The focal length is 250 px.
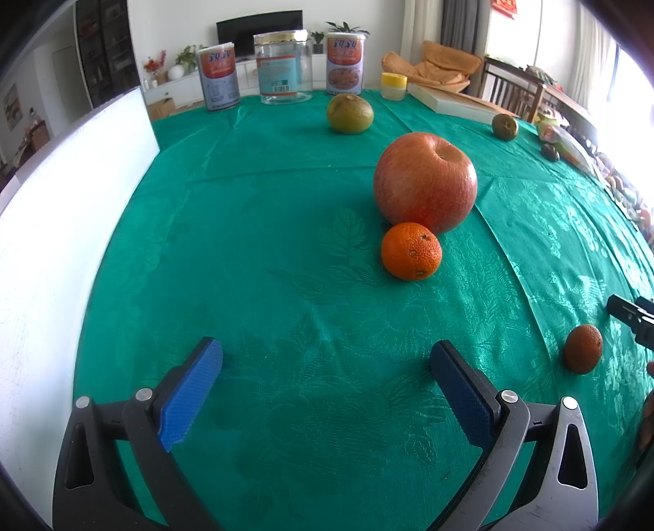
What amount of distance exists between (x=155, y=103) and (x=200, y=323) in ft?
9.29

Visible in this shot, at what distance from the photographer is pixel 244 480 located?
77 millimetres

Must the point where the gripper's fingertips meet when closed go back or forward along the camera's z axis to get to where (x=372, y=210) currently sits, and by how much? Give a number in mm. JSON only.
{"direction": "forward", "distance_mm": 42}

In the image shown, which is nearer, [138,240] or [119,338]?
[119,338]

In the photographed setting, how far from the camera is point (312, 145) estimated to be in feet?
0.77

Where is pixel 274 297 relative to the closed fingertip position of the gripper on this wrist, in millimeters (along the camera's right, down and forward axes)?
(-26, -21, 1)

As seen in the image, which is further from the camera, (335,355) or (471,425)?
(335,355)

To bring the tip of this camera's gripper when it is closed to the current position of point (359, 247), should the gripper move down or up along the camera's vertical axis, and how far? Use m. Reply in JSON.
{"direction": "up", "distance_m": 0.049}

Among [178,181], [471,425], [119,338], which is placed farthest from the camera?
[178,181]

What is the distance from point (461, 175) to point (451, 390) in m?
0.11

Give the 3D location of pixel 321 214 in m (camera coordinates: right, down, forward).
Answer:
(-0.001, -0.039, 0.169)

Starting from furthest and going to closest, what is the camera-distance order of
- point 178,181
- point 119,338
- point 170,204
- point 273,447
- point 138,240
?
1. point 178,181
2. point 170,204
3. point 138,240
4. point 119,338
5. point 273,447

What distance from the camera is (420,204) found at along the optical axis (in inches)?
5.08

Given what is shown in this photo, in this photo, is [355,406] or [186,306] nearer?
[355,406]

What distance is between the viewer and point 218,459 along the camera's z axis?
0.08 m

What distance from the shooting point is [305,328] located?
12.1 centimetres

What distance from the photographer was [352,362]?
0.11 meters

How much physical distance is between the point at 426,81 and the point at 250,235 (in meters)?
1.85

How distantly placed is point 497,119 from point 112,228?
0.52 meters

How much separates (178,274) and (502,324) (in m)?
0.20

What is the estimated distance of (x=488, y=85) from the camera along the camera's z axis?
1.40m

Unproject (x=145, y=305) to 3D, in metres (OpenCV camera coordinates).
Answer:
(-0.110, 0.021, 0.126)

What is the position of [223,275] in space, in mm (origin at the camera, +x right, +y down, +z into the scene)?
(-59, 3, 140)

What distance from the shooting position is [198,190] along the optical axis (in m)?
0.19

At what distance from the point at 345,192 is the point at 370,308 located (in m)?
0.10

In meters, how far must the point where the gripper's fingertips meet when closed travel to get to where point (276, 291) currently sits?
0.04

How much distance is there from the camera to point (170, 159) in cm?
23.7
